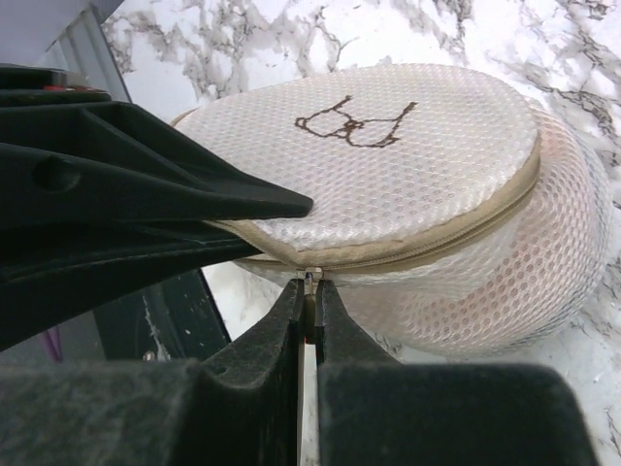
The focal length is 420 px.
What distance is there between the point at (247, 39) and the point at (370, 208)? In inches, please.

13.4 in

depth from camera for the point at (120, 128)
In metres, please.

0.151 m

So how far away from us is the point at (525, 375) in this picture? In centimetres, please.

3.3 cm

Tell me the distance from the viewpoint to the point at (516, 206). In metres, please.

0.141 m

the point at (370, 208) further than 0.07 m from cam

Yes

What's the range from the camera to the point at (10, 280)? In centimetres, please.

10.0 cm

